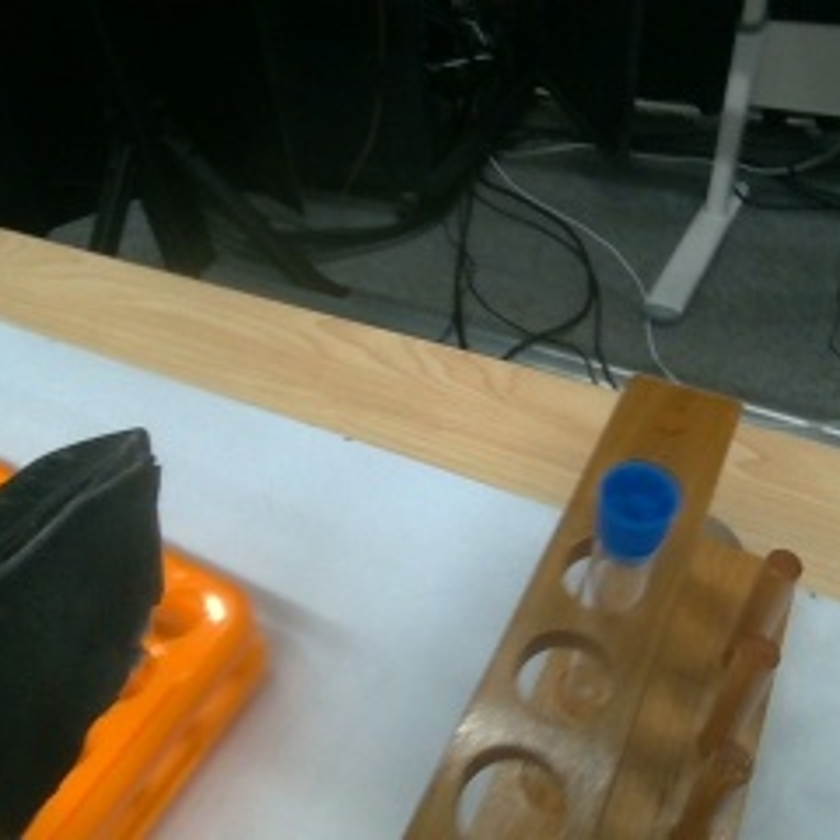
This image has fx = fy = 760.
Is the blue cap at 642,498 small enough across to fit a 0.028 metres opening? Yes.
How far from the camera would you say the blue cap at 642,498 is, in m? ~0.157 metres.
